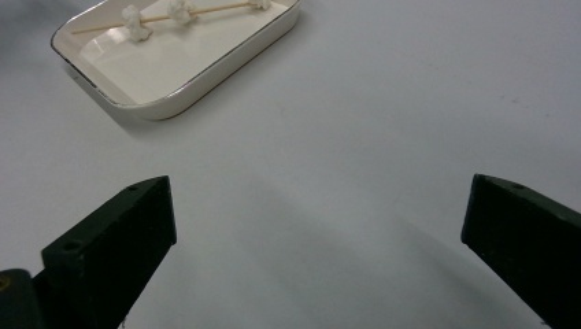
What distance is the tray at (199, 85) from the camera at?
6.7in
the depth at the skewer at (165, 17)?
9.4in
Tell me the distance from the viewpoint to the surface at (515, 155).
5.1in
